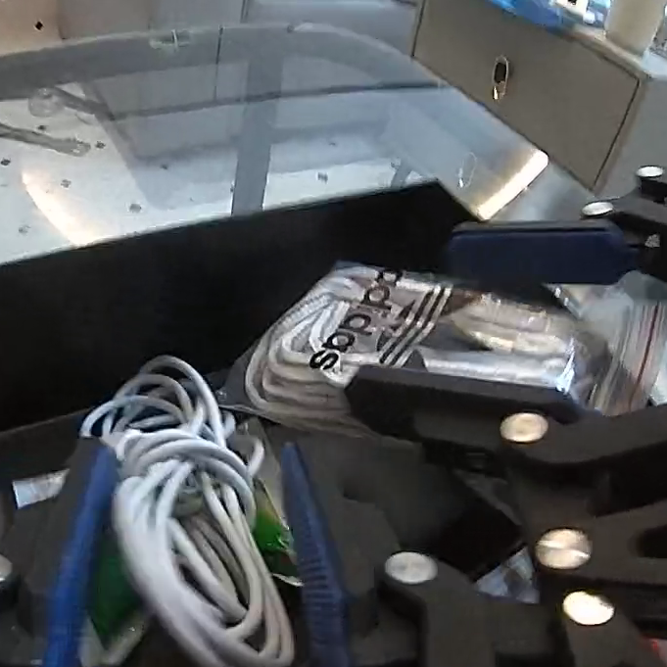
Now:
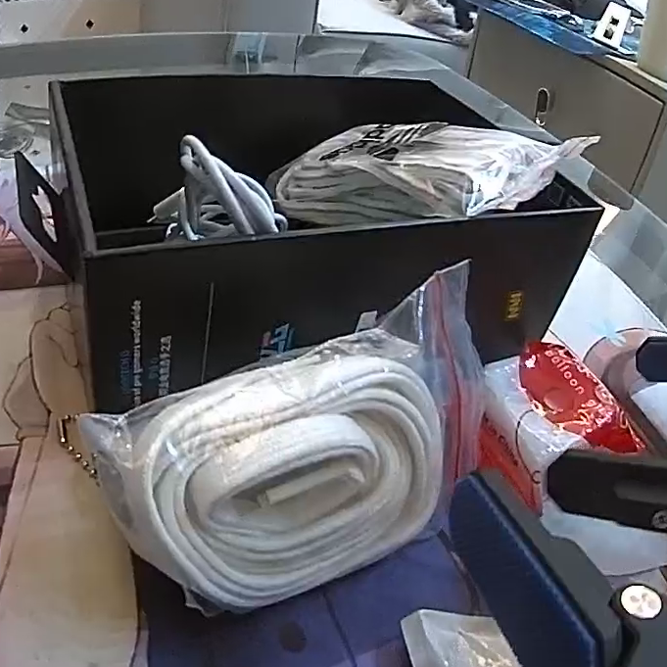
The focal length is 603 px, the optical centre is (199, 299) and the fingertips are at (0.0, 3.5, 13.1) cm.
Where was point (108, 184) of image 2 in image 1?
[17, 364]
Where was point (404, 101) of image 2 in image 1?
[393, 211]
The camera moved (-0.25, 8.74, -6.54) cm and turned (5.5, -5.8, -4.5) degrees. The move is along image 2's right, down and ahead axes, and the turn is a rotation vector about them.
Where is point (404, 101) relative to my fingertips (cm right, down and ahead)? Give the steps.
In image 1: (393, 211)
Lens distortion: too large to triangulate
Estimated depth ≈ 25.7 cm
Right of the camera ≈ 9.5 cm
Down from the camera ≈ -9.1 cm
From the fingertips = (right, down, depth) - fingertips = (9.5, -9.1, 25.7) - (0.0, 3.5, 13.1) = (9.5, -12.6, 12.6) cm
Between the fingers? no
